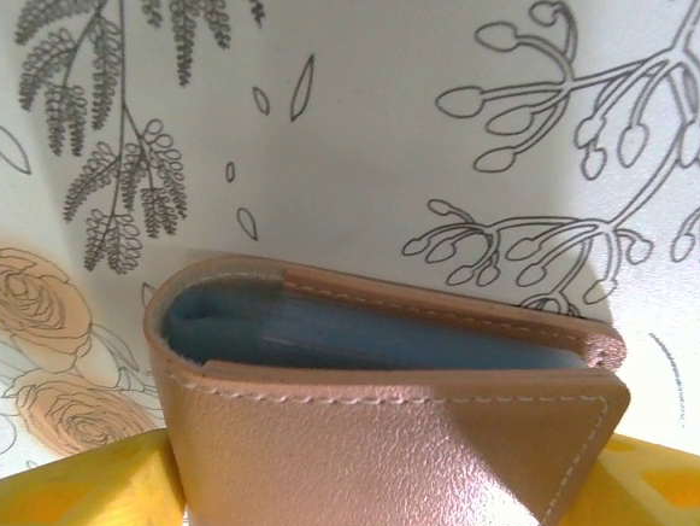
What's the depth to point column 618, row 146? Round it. Roughly 6 centimetres.
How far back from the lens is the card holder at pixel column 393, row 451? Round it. It's roughly 7 centimetres from the lens.
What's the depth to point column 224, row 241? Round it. Somewhere near 8 centimetres.
